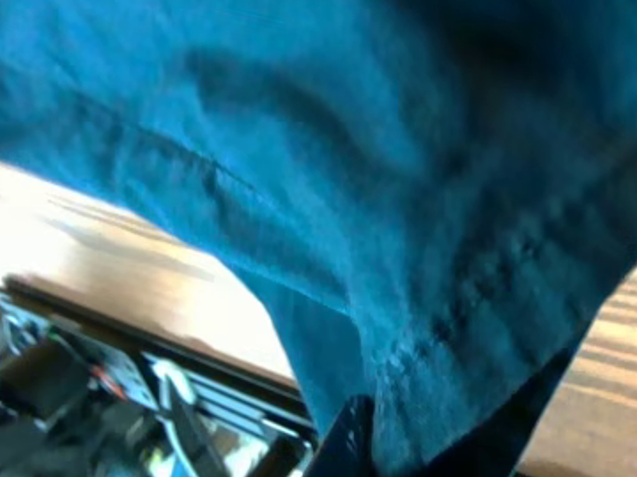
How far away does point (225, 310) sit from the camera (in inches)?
15.54

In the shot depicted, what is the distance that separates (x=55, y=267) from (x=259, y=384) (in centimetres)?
23.5

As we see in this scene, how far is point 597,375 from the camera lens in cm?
23.4

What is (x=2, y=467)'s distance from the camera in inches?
18.35

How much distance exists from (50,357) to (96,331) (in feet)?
0.145

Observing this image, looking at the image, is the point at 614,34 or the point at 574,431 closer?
the point at 614,34

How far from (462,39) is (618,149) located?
0.057 metres

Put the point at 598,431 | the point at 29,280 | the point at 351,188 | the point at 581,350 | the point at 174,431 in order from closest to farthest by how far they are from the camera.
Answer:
the point at 351,188, the point at 581,350, the point at 598,431, the point at 174,431, the point at 29,280

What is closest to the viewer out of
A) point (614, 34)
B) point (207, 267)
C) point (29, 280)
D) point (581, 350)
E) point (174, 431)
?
point (614, 34)

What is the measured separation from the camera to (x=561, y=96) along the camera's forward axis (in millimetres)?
163

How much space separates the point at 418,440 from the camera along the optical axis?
75mm

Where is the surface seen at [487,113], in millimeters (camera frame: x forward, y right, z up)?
(166, 51, 37)

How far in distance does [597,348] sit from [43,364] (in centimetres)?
44.7

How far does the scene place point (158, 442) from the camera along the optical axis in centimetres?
52.4

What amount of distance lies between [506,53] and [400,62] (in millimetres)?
32

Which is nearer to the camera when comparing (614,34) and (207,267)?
(614,34)

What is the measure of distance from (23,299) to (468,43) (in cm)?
55.7

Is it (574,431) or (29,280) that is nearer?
(574,431)

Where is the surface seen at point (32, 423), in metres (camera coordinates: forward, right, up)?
(0.479, -0.217, -0.142)

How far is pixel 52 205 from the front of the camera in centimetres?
45.9

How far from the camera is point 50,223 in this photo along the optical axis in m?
0.483

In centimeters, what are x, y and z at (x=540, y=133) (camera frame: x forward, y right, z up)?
(16.3, 6.6, 3.1)

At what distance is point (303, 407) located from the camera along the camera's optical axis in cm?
39.2
